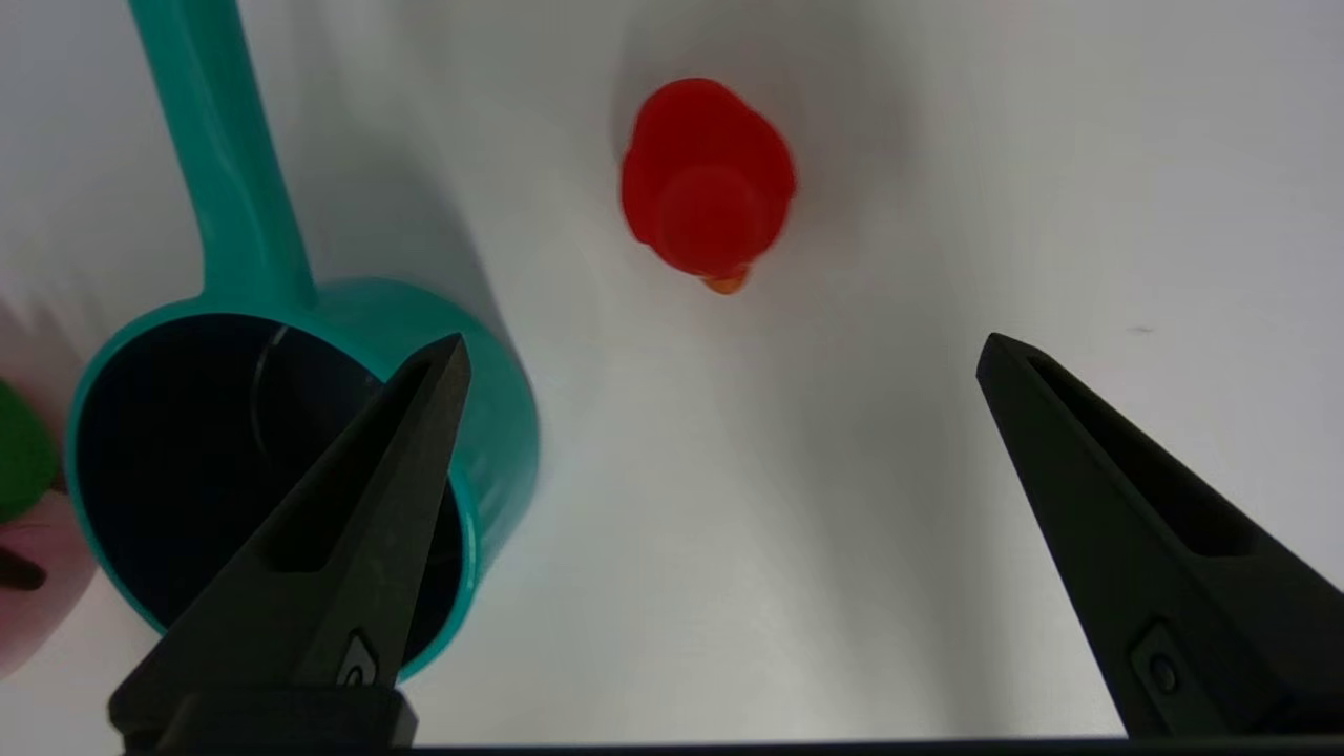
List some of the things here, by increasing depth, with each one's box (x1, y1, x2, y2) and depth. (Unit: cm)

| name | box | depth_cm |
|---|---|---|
| red plastic bottle | [622, 79, 796, 294] | 16.2 |
| teal pot with handle | [66, 0, 539, 675] | 20.3 |
| green object | [0, 382, 58, 523] | 21.6 |
| pink bowl | [0, 491, 94, 678] | 22.1 |

